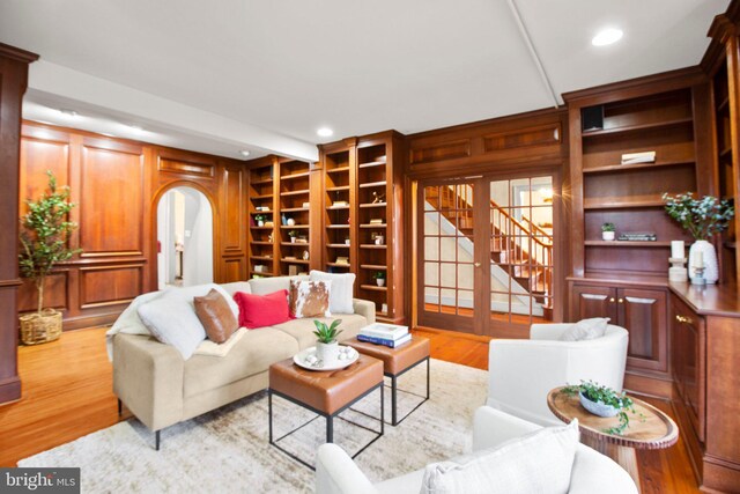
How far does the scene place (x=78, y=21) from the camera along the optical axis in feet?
7.57

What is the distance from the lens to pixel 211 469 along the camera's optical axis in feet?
6.33

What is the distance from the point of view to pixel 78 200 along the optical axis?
469 cm

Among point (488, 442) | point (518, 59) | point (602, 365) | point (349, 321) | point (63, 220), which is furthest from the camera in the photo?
point (63, 220)

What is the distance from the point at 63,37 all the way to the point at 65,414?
276cm

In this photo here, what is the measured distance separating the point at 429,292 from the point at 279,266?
2.74 meters

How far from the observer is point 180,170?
5.73 meters

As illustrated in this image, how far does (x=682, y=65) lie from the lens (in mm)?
2865

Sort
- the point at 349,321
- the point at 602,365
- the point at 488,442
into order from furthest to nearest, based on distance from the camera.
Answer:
the point at 349,321 > the point at 602,365 > the point at 488,442

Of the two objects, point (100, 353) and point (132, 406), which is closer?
point (132, 406)

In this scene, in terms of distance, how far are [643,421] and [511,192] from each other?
3258 millimetres

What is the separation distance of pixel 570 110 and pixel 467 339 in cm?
283

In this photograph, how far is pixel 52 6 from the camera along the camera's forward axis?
2160mm

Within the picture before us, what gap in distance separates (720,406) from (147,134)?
630 cm

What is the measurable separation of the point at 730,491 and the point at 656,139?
9.44 feet

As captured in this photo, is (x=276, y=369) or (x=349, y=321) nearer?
(x=276, y=369)

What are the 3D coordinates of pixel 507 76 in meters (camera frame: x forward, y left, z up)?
(3.07, -1.22, 1.51)

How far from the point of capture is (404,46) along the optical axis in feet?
8.50

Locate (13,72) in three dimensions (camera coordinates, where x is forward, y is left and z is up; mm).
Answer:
(2701, 2799, 1370)

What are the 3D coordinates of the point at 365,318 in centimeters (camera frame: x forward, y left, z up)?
(371, 4, -77)

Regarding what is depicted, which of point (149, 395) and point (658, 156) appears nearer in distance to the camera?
point (149, 395)

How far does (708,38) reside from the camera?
97.7 inches

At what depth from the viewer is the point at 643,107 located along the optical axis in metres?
3.30
